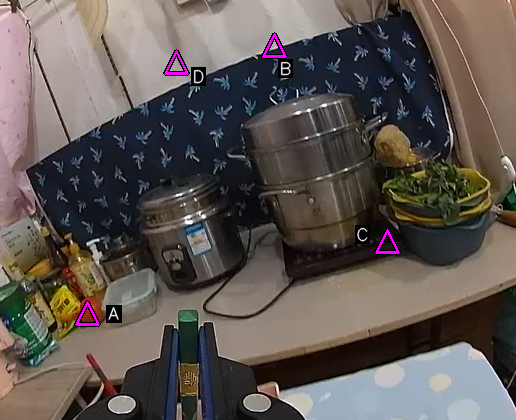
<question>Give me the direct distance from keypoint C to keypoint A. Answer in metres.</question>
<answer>0.793m</answer>
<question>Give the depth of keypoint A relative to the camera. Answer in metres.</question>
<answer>0.836m</answer>
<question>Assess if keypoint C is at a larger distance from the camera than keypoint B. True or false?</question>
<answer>False</answer>
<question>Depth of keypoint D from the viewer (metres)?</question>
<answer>1.101m</answer>
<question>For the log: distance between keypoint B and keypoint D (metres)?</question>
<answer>0.338m</answer>
